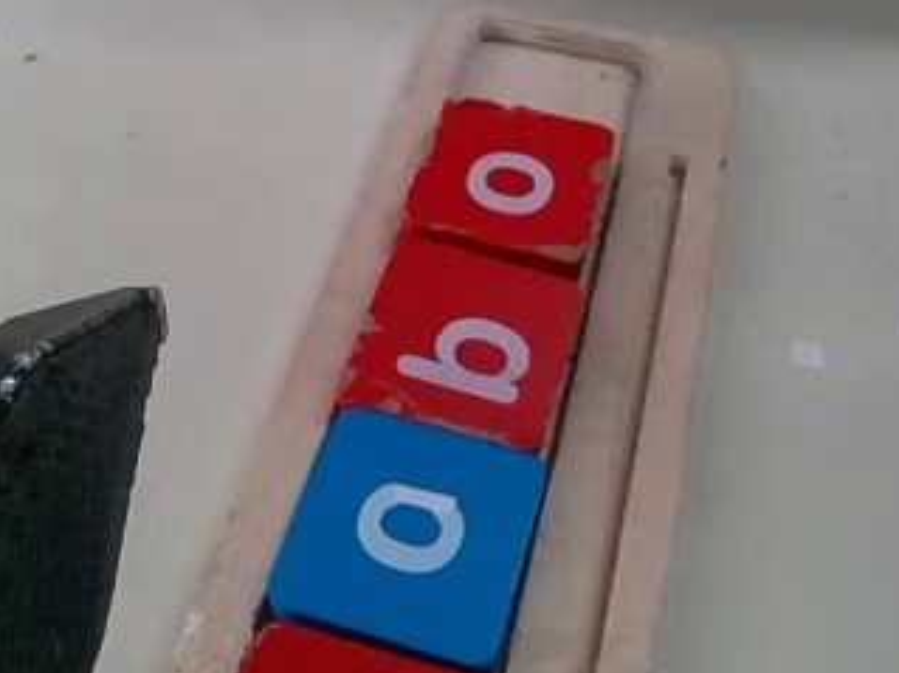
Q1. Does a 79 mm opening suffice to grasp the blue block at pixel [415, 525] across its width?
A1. Yes

